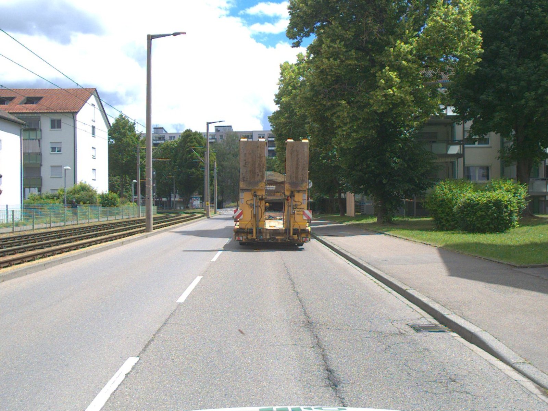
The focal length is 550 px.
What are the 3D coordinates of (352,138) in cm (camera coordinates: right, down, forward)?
(400, -325, 2802)

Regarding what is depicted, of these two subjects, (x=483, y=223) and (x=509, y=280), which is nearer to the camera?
(x=509, y=280)

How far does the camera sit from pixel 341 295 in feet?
30.7

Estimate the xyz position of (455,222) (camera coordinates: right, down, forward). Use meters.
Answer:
(8.40, 0.75, 25.70)

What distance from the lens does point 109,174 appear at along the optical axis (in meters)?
79.1

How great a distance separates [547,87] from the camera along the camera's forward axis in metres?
27.7

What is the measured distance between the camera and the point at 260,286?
10.2m

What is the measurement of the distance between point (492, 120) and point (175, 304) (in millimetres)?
25640

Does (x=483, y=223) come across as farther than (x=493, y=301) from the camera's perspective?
Yes

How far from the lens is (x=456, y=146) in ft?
130

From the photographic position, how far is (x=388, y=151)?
3001 cm

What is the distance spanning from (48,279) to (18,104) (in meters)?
64.9

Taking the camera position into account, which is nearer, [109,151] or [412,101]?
[412,101]

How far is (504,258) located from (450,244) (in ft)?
11.7

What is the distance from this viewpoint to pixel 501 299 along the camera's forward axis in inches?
325

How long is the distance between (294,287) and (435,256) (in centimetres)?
540

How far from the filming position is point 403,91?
2543 centimetres

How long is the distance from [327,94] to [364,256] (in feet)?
54.9

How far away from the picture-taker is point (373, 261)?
1352cm

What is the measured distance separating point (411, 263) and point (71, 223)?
29.1 meters

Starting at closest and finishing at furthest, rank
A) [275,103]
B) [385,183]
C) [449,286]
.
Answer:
1. [449,286]
2. [385,183]
3. [275,103]

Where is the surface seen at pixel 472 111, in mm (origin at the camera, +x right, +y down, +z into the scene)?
(10866, -4907, 30318)

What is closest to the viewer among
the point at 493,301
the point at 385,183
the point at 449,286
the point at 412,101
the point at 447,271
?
the point at 493,301
